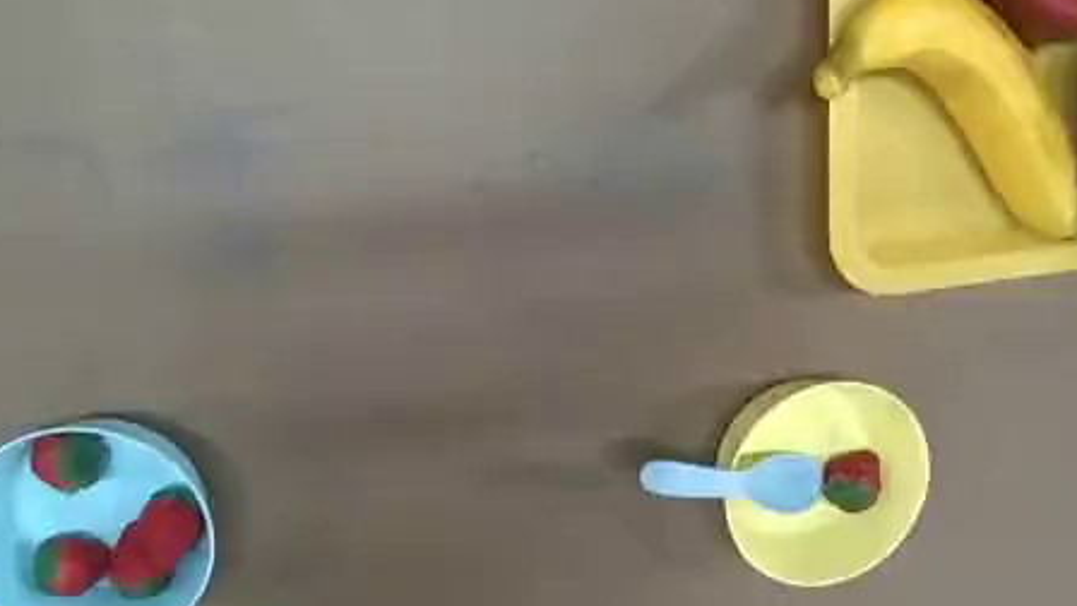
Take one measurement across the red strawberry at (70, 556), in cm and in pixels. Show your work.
True span ≈ 3.0 cm
Edges: (70, 535), (70, 595)
Span in the image = 595 - 535 = 60 px
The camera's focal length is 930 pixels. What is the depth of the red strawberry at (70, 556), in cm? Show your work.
Distance from the camera = focal length * true span / span in the image = 930 * 3.0 / 60 = 46.5 cm
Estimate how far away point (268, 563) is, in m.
0.51
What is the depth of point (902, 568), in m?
0.58
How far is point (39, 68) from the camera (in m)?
0.42
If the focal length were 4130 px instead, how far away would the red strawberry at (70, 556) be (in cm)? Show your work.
Distance from the camera = focal length * true span / span in the image = 4130 * 3.0 / 60 = 206.5 cm
